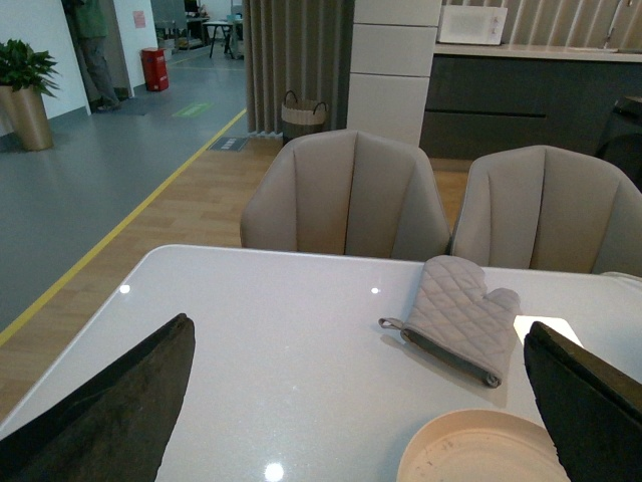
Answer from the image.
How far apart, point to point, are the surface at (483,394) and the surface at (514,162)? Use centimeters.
56.3
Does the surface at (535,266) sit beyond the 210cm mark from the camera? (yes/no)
no
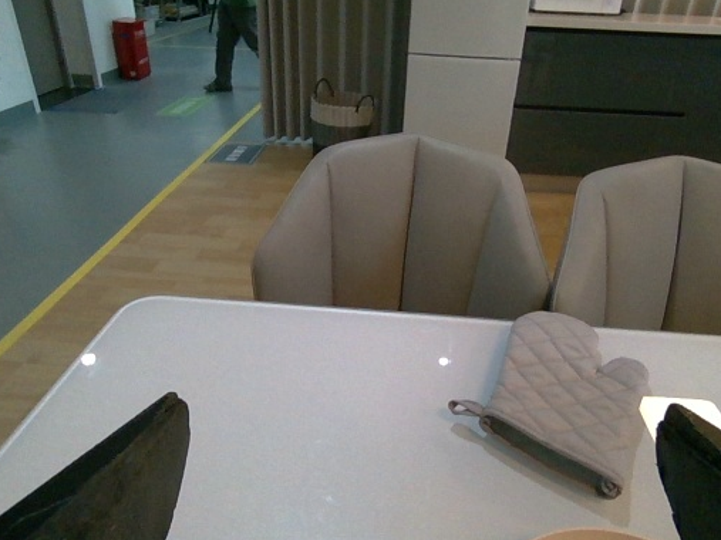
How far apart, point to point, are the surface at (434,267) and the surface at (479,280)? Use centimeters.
7.4
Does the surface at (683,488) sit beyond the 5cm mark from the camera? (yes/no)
yes
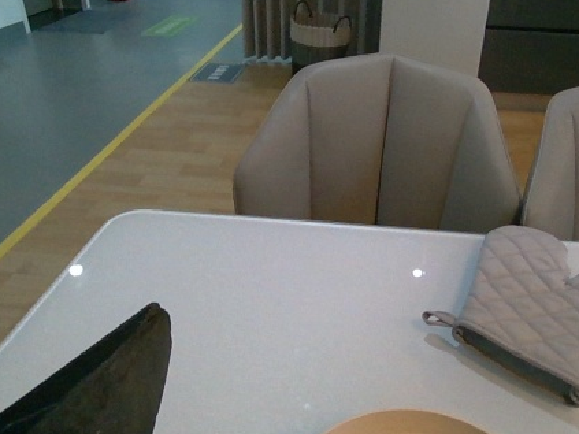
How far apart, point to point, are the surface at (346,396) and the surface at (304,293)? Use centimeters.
16.2
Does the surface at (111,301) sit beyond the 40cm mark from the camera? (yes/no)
yes
